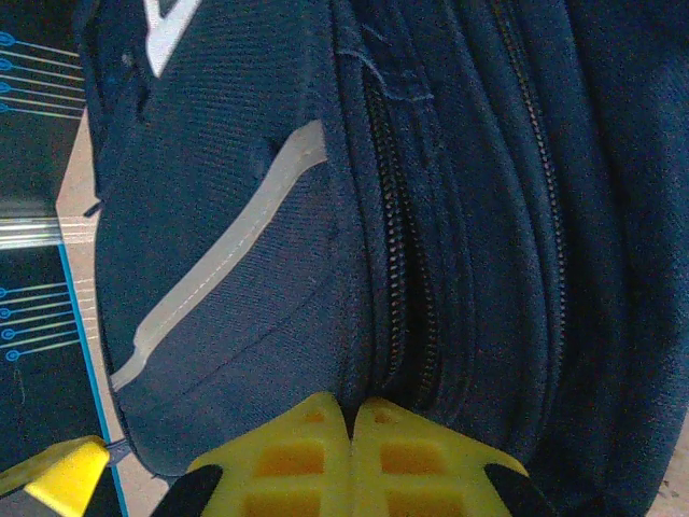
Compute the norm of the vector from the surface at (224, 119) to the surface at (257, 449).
10.4 centimetres
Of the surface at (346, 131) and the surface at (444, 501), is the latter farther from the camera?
No
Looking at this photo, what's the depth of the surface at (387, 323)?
8.9 centimetres
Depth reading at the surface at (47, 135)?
56.9 centimetres
